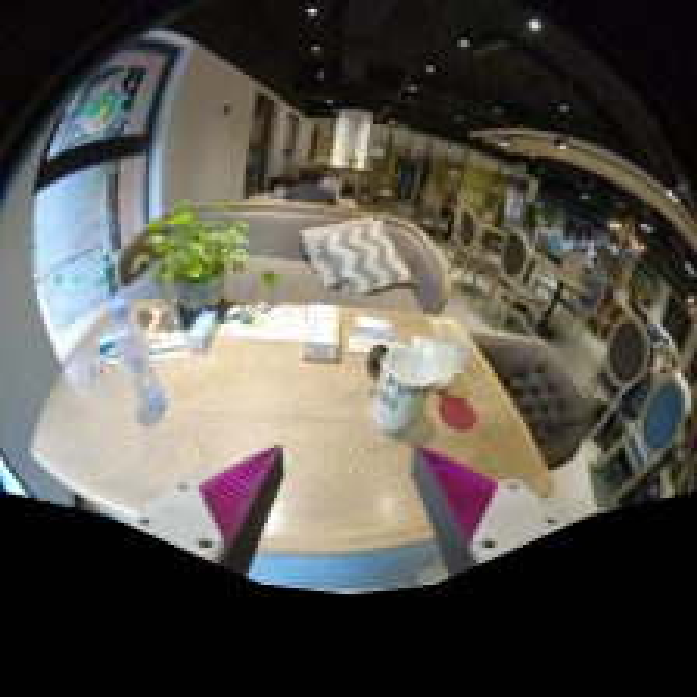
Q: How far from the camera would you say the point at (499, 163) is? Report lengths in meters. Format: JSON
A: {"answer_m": 4.639}
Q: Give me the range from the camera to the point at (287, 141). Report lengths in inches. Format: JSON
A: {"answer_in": 166.6}
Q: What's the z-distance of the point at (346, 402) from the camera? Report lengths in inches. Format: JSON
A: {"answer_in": 20.1}
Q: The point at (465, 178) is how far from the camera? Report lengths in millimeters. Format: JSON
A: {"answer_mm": 5096}
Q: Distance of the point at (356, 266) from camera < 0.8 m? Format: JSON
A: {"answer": false}
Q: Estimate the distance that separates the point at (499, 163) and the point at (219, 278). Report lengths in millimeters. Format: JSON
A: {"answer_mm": 7085}
